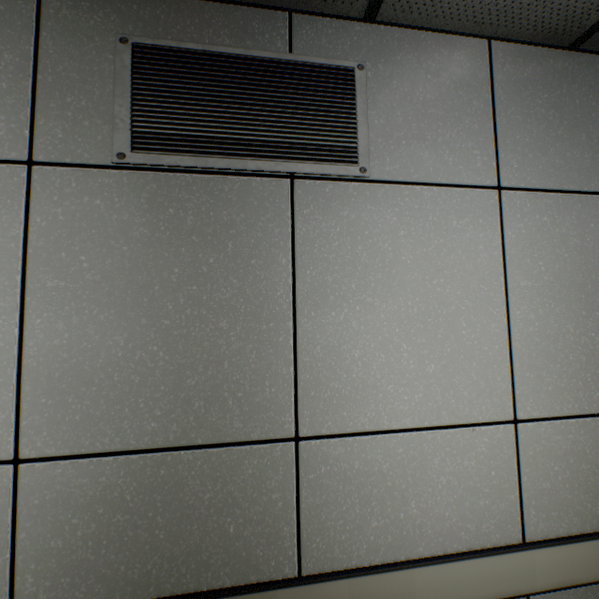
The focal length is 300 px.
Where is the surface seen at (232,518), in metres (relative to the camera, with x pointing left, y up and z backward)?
(0.24, -0.77, -1.06)

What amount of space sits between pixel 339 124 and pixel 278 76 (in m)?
0.30

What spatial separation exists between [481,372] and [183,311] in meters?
1.21

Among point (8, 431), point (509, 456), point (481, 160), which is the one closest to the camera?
point (8, 431)

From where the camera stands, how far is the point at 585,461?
1.28 metres

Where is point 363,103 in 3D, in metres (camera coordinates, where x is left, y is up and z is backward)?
(-0.27, 0.81, -1.24)

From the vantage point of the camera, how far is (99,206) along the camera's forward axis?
41.9 inches

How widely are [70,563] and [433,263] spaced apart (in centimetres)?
167

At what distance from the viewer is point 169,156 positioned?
3.62ft

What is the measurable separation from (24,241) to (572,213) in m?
2.22

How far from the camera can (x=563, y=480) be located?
126 centimetres

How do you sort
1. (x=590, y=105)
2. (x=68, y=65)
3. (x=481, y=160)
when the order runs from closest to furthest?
(x=68, y=65)
(x=481, y=160)
(x=590, y=105)

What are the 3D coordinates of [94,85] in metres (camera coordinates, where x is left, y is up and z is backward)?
(0.75, 0.78, -1.09)

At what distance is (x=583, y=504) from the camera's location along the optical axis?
127 centimetres

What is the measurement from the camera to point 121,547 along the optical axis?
3.27 ft

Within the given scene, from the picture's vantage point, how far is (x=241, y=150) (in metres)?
1.15

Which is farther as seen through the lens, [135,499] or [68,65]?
[68,65]

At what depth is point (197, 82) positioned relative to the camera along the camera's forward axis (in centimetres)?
114

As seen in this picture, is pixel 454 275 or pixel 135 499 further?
pixel 454 275

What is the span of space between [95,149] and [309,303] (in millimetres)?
954

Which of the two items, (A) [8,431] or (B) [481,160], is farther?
(B) [481,160]

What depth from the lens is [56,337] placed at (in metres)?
1.01

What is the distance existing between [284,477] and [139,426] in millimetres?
544
